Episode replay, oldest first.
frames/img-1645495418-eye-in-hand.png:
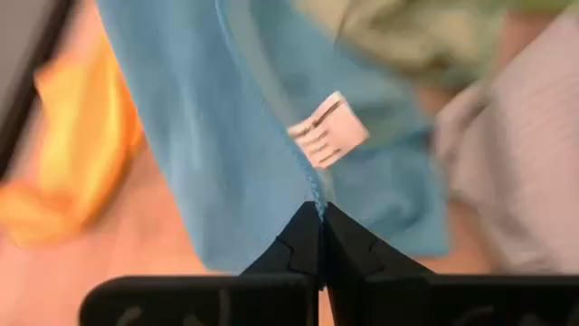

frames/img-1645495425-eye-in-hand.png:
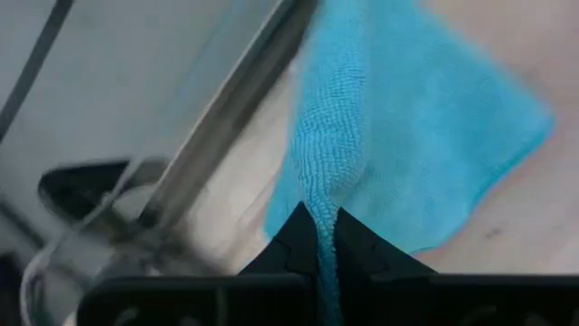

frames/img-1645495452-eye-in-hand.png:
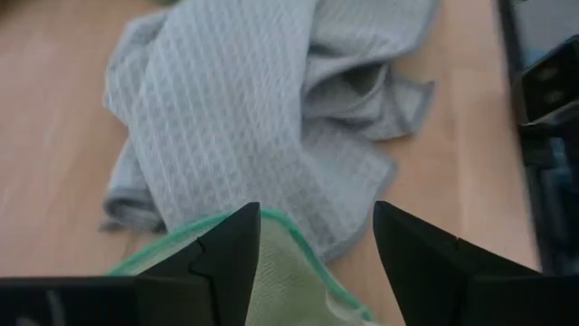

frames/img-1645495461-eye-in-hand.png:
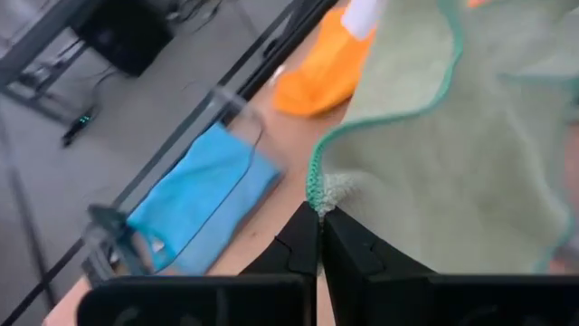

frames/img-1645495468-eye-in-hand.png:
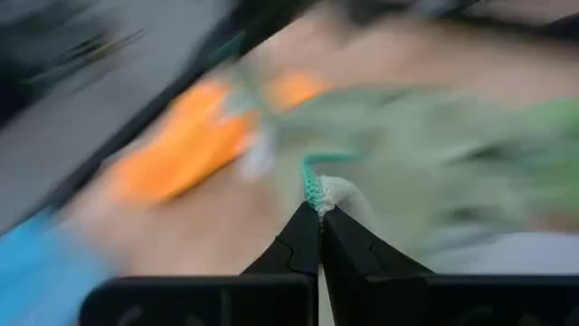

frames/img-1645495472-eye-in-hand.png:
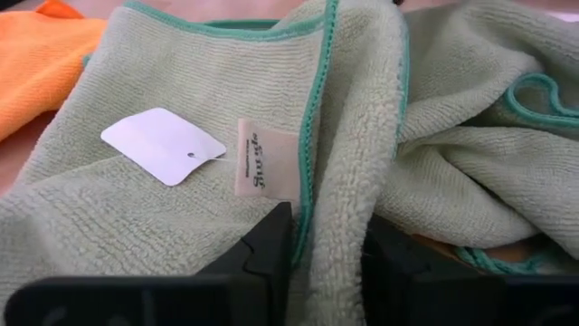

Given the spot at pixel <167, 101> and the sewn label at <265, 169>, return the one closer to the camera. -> sewn label at <265, 169>
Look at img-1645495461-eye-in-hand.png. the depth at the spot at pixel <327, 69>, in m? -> 0.436
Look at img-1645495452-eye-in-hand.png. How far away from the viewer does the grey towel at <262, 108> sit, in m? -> 0.150
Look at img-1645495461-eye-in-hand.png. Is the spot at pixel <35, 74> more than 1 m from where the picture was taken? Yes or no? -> Yes
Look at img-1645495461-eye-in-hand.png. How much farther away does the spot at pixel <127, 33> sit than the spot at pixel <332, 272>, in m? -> 1.938
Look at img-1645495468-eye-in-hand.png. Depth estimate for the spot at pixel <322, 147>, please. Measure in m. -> 0.391
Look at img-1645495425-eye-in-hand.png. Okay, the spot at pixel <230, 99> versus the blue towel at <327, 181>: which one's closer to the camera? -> blue towel at <327, 181>
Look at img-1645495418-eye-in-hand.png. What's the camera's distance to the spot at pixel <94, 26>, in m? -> 0.397
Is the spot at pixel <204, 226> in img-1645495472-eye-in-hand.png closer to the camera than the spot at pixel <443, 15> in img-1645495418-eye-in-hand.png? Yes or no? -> Yes
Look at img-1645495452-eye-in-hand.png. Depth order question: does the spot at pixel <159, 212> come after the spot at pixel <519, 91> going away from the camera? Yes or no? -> No
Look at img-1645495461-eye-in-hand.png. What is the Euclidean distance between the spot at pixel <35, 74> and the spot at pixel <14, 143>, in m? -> 0.662
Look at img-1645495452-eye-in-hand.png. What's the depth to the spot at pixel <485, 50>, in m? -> 0.230
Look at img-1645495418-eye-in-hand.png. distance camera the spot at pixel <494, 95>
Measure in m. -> 0.218
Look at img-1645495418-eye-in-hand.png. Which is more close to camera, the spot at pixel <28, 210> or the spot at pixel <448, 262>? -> spot at pixel <448, 262>
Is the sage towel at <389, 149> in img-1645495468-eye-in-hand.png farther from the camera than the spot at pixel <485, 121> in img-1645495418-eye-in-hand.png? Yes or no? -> Yes
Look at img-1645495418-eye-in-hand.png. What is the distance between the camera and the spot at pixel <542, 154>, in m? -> 0.199
